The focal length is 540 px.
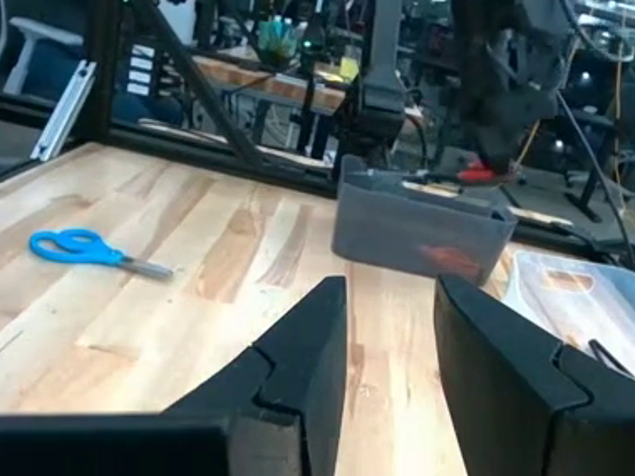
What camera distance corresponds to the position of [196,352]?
15.47 inches

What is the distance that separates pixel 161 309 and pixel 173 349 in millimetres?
51

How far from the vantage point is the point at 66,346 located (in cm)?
37.1

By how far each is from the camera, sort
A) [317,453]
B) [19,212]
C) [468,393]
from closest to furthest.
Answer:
[317,453], [468,393], [19,212]

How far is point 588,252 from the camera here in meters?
0.78

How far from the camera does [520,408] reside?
0.232 ft

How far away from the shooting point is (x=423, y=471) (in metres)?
0.33

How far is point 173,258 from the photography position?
510 millimetres

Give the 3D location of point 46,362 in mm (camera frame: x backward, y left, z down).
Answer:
(-352, 168, 77)

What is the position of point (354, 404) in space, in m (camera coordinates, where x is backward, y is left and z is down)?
(-0.378, -0.026, 0.114)

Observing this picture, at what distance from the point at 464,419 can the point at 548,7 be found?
0.44m

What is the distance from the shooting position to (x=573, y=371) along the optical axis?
0.07 meters

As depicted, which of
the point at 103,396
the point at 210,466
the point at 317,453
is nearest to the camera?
the point at 210,466

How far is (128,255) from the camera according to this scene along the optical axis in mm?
495

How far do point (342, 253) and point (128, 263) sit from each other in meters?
0.22

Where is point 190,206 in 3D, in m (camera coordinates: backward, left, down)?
(-0.633, 0.144, -0.036)

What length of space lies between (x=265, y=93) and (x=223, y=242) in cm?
118.6

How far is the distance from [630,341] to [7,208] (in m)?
0.64

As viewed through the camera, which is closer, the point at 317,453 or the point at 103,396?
the point at 317,453

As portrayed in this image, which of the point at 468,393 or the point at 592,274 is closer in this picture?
the point at 468,393

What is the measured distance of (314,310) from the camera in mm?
90

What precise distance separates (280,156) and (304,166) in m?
0.05

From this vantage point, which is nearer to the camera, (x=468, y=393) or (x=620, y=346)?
(x=468, y=393)
